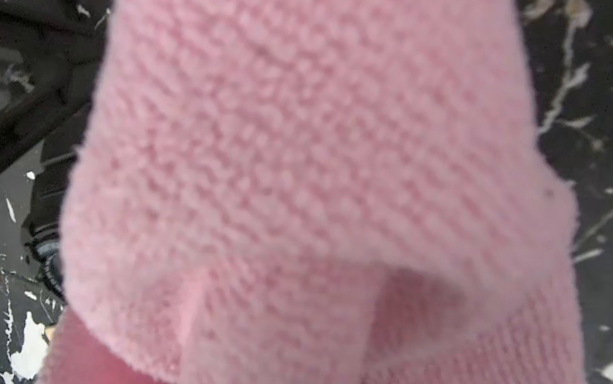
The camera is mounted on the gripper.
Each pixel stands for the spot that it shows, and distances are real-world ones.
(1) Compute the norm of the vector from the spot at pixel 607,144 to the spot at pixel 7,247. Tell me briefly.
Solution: approx 22.8 cm
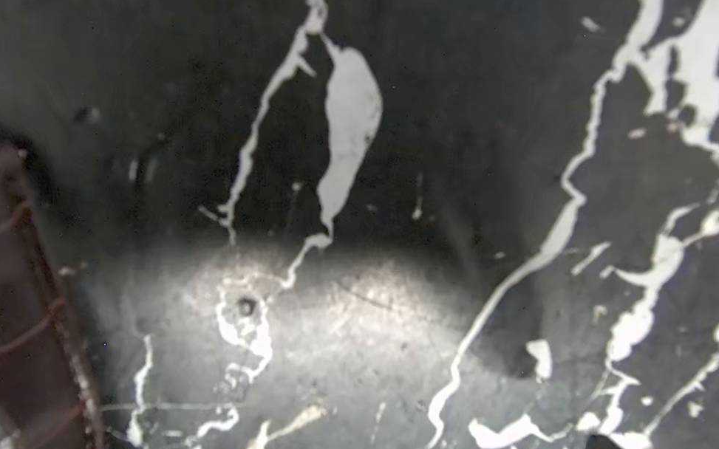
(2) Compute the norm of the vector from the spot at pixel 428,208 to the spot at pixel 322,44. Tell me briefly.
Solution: approx 2.9 cm
